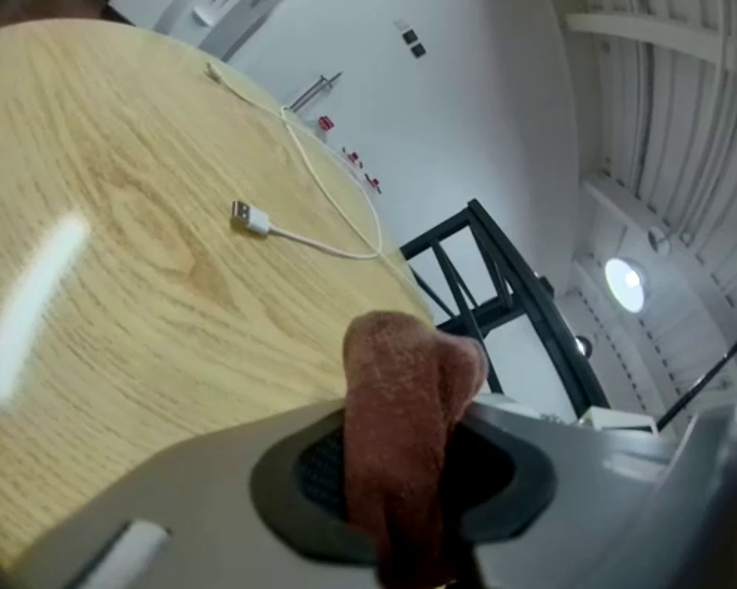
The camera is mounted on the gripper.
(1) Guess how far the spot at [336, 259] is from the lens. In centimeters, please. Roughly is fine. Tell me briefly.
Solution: About 21 centimetres.
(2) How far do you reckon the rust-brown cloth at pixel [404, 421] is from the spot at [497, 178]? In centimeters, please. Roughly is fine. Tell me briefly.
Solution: Roughly 214 centimetres.
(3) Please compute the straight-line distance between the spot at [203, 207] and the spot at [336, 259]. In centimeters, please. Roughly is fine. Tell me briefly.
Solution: That's roughly 12 centimetres.
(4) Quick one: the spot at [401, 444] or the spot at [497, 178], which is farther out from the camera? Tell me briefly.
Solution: The spot at [497, 178] lies farther out.
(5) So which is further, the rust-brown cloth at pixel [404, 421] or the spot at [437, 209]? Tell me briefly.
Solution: I'd go with the spot at [437, 209].
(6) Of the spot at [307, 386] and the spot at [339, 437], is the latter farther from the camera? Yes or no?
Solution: No.
